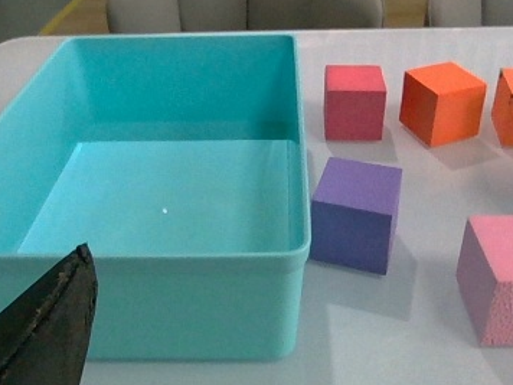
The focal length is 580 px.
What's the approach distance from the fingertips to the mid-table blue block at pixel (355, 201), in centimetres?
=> 25 centimetres
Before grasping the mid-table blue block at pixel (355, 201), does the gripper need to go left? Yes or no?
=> No
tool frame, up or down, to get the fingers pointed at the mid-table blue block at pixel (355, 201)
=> Down
